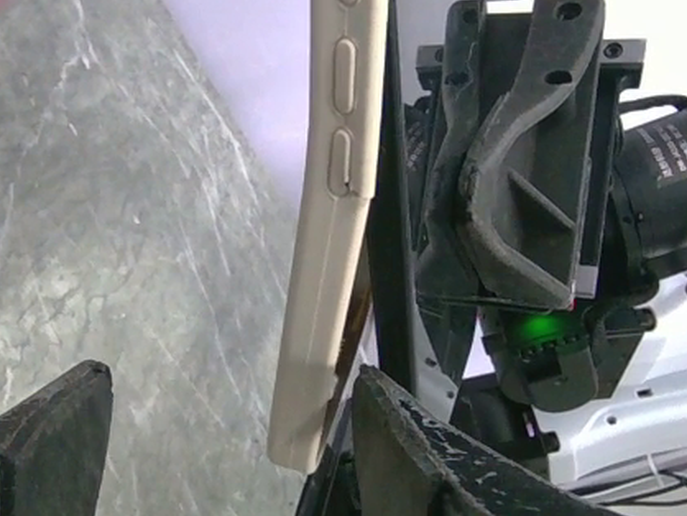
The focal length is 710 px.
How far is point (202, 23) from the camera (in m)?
0.70
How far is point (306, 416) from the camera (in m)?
0.14
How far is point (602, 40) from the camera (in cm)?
22.4
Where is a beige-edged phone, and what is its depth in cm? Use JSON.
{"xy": [326, 227], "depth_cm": 12.2}
